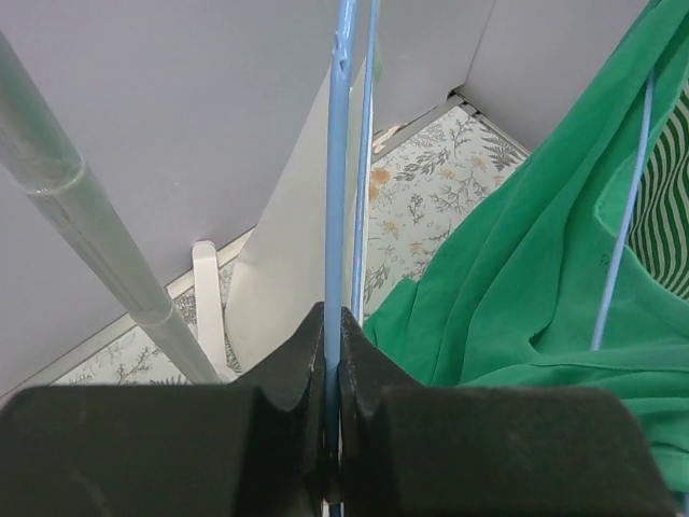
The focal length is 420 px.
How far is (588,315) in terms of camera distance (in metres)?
0.240

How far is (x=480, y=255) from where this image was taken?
1.241 feet

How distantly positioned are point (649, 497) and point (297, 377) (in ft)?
0.199

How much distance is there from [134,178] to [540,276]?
1.199 feet

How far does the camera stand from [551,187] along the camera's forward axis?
30.8cm

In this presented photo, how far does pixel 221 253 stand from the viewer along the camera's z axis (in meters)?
0.562

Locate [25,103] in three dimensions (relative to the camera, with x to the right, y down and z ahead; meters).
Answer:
(-0.084, -0.043, 0.112)

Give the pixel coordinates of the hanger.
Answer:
[338, 163]

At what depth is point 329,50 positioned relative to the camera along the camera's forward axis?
0.458 meters

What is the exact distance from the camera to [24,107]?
11.2cm

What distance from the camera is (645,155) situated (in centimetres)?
24.4

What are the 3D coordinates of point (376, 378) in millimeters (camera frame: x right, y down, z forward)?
(8, 22, 82)

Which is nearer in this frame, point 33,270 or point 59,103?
point 59,103

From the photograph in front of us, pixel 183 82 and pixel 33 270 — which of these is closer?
pixel 183 82

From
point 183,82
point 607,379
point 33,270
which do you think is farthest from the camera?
point 33,270

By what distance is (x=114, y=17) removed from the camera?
0.938 ft

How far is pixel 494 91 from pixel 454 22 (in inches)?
6.30

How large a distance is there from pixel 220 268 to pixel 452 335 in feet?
0.995
